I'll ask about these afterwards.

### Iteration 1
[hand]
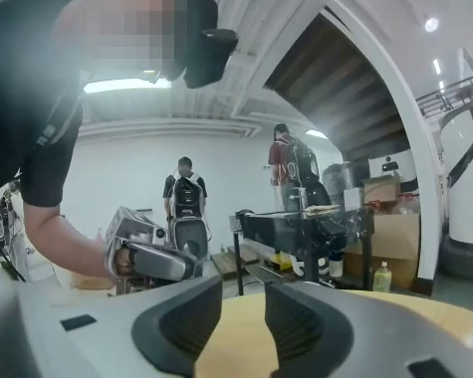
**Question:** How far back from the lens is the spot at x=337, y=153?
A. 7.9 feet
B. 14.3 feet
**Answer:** B


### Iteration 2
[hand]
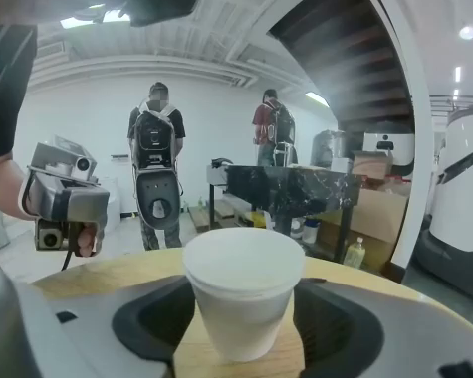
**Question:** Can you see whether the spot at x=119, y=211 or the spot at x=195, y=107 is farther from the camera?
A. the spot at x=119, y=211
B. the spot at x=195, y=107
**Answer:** B


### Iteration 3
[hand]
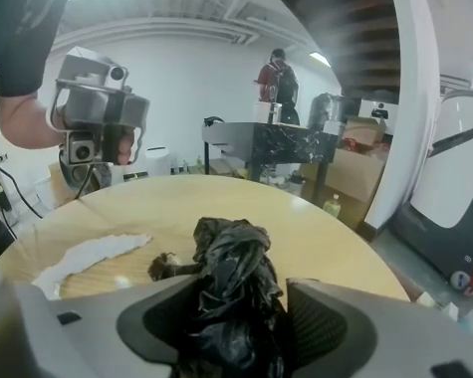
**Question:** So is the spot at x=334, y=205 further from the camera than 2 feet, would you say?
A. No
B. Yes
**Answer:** B

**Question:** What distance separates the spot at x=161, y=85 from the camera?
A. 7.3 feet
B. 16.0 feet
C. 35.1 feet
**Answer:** A

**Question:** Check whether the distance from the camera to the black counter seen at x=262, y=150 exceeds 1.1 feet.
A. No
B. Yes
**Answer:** B

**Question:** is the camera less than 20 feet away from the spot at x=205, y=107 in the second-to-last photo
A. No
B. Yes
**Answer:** B

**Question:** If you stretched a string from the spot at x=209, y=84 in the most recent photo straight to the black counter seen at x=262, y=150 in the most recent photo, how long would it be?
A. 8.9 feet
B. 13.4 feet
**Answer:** A


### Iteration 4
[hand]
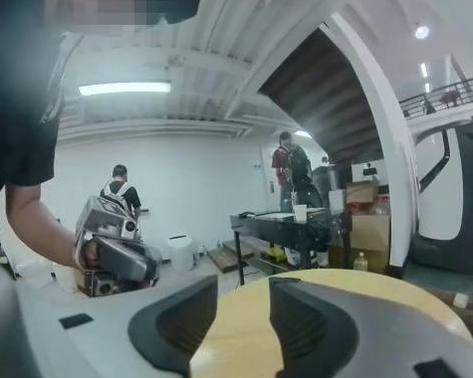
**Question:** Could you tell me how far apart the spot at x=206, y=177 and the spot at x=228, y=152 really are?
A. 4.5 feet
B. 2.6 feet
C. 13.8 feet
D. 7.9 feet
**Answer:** B

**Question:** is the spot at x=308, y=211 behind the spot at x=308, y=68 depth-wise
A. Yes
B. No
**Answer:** B

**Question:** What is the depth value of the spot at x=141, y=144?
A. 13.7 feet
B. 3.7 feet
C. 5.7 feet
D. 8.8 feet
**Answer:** D

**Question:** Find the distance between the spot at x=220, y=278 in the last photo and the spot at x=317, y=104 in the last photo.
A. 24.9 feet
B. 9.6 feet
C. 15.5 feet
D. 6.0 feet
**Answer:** B

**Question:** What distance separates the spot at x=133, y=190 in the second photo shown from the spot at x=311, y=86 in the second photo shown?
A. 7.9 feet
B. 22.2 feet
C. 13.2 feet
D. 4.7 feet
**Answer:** C

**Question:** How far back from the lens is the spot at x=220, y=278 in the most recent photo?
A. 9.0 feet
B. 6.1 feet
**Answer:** B

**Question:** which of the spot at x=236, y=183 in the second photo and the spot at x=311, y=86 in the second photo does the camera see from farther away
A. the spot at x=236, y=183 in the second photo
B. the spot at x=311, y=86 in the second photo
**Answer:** B

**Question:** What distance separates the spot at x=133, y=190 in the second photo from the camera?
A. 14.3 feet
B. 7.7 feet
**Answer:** B

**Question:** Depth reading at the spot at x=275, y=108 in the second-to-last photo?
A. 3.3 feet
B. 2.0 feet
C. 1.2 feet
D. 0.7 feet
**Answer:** A

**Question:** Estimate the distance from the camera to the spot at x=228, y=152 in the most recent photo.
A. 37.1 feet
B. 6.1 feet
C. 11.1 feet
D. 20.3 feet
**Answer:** C

